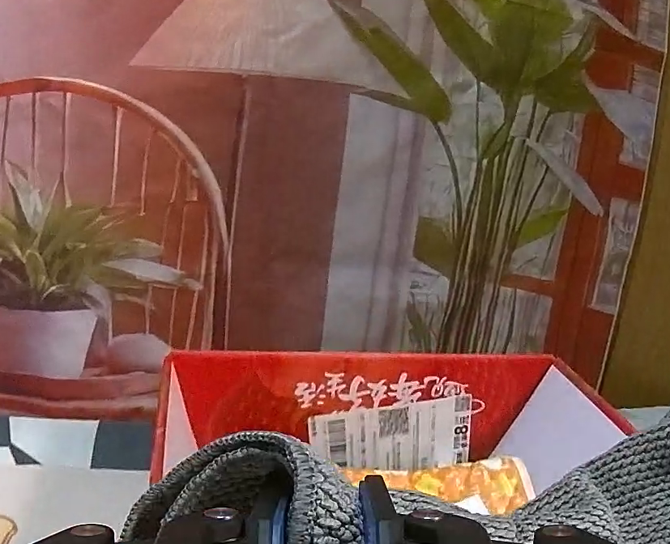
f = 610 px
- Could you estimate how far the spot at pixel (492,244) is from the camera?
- 70.5 cm.
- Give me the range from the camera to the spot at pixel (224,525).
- 9.6 cm.
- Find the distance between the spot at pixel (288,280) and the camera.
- 68.1 cm.
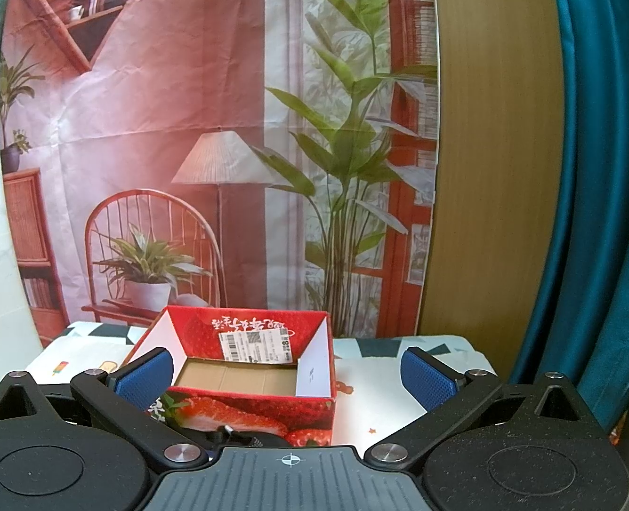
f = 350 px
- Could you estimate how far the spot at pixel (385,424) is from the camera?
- 52.7 cm.
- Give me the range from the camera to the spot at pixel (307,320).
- 63.3 cm.
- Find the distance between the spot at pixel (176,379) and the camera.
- 60.2 cm.
